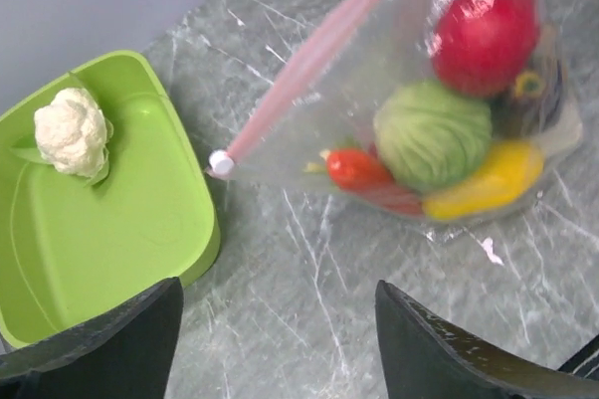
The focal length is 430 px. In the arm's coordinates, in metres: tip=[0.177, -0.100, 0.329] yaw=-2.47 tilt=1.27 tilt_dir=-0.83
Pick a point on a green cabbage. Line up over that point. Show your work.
Green cabbage: pixel (430, 121)
Where the gripper would land: (359, 369)
Error right in the image ≈ 0.078 m
Error up in the image ≈ 0.168 m
Image right, in the arm's axes = (cos(yaw), sin(yaw)) = (cos(-2.47), sin(-2.47)) = (-0.783, -0.622)
Image up, in the arm's axes = (-sin(yaw), cos(yaw)) = (0.622, -0.783)
Move = error right × image right + error up × image up = 0.078 × (-0.783, -0.622) + 0.168 × (0.622, -0.783) = (0.043, -0.180) m
New position = tip + move = (0.177, -0.100) + (0.043, -0.180) = (0.220, -0.280) m
Length of the move = √(0.043² + (-0.180)²) = 0.185 m
Lined up already (within 0.02 m)? 0.185 ≥ 0.02, so no
